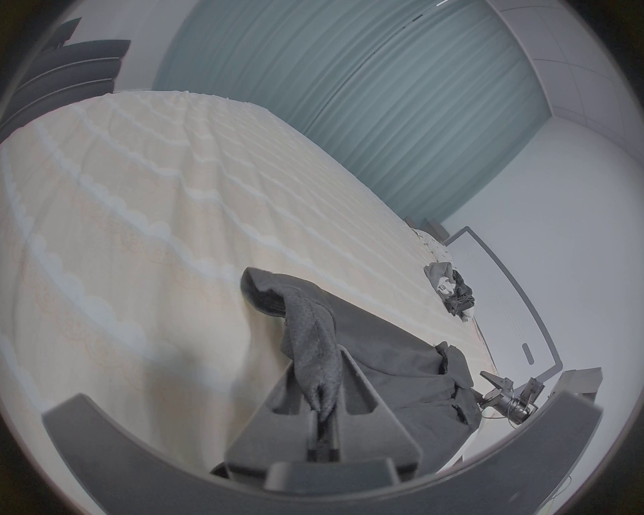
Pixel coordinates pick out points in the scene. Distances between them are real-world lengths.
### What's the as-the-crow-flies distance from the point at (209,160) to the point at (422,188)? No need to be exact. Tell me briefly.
It's about 184 centimeters.

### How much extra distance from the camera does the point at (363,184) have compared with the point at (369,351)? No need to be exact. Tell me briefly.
Depth difference is 98 centimeters.

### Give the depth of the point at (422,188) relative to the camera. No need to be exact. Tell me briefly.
I'd estimate 151 centimeters.

